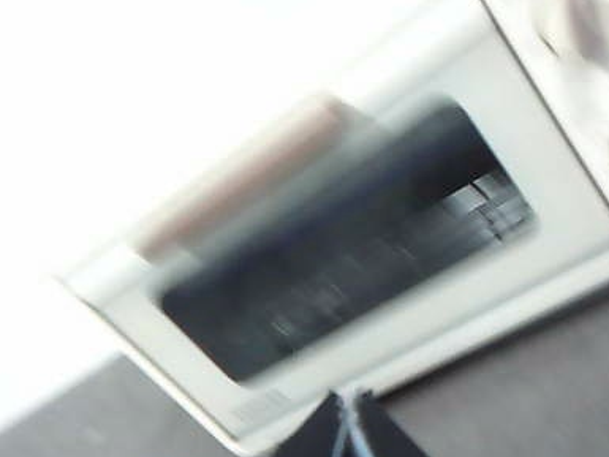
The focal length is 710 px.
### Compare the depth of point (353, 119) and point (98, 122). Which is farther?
Point (98, 122)

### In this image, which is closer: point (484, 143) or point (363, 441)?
Point (363, 441)

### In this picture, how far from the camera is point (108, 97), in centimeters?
81.8 centimeters

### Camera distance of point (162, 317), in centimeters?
44.2 centimeters

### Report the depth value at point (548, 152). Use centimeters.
35.1 centimeters

